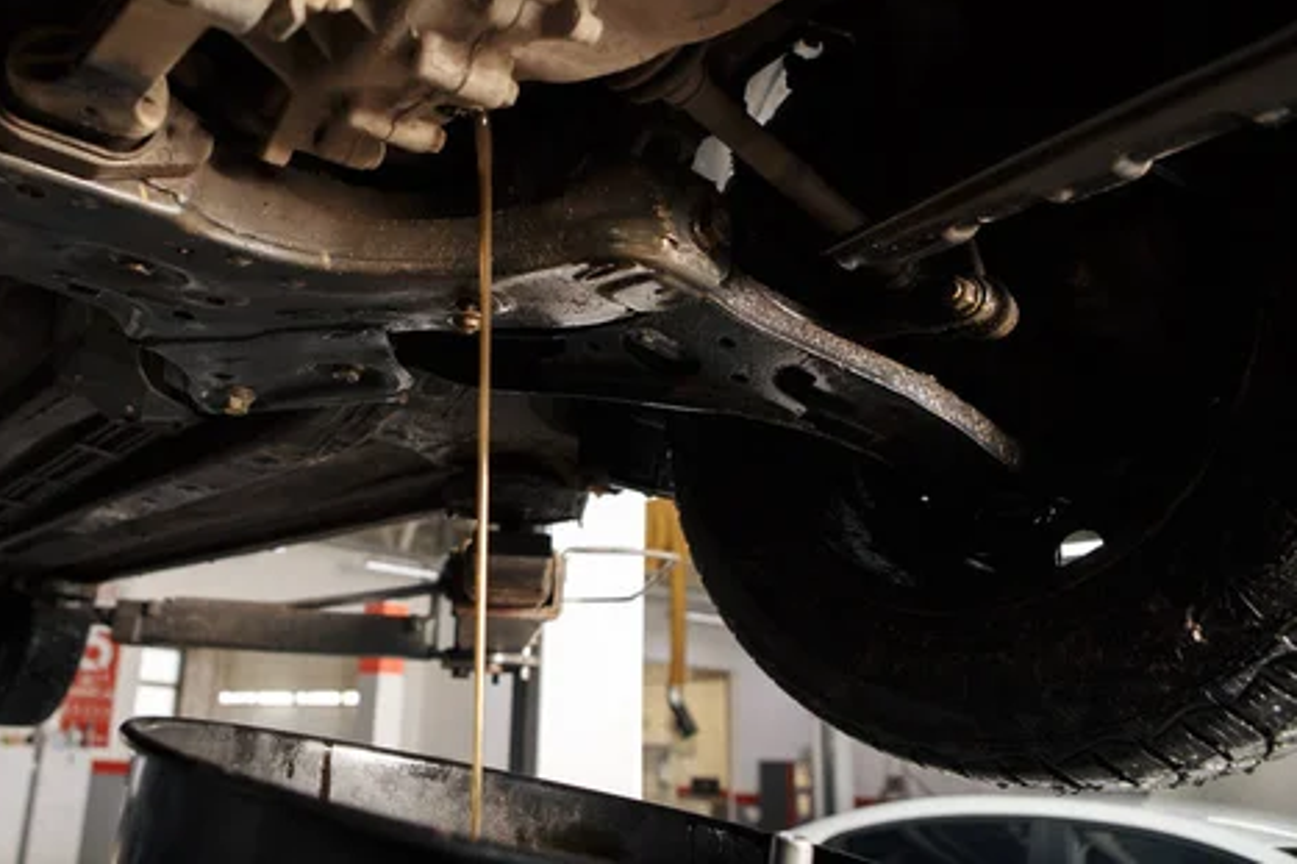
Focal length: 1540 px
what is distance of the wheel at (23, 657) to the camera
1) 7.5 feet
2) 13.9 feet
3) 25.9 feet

2)

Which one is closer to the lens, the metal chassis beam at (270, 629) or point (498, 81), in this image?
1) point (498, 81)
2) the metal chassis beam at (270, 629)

1)

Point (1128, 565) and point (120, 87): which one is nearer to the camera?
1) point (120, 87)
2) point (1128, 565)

1)

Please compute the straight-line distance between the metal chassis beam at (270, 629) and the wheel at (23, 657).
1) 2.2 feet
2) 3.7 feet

1)

